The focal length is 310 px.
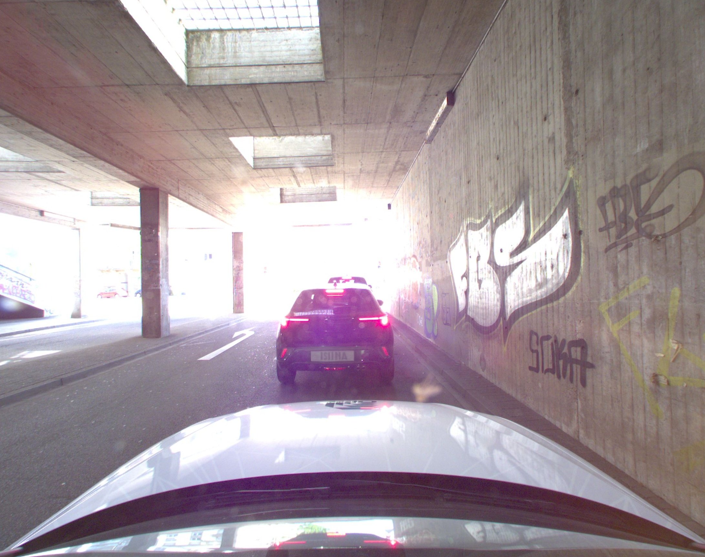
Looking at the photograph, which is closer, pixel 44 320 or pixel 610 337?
pixel 610 337

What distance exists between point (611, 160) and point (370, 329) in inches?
122

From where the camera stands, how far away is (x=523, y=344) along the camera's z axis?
3655mm

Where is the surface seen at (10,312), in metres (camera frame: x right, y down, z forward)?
(-16.96, 1.67, 15.17)

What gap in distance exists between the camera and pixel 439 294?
6901 millimetres

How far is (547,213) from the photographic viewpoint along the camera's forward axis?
126 inches

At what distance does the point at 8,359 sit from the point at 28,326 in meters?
8.33

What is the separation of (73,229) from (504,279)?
769 inches

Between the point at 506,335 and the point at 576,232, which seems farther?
the point at 506,335

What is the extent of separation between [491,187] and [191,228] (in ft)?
56.6

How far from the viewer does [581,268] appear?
9.06 ft

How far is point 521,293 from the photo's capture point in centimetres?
370

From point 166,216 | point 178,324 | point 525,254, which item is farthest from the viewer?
point 178,324

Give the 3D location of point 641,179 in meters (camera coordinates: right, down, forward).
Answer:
(1.99, -0.67, 2.20)

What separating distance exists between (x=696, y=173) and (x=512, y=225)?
6.55 ft

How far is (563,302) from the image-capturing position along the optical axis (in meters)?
2.99

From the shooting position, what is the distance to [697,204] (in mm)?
1873

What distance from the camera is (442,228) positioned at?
6.58 metres

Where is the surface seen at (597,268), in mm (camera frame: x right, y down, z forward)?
(1988, -79, 2584)

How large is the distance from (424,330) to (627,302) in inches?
237

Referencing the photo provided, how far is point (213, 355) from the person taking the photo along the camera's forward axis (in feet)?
21.9

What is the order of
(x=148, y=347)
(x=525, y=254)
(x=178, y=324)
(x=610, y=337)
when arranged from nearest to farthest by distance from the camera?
1. (x=610, y=337)
2. (x=525, y=254)
3. (x=148, y=347)
4. (x=178, y=324)

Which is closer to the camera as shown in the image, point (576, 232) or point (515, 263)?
point (576, 232)
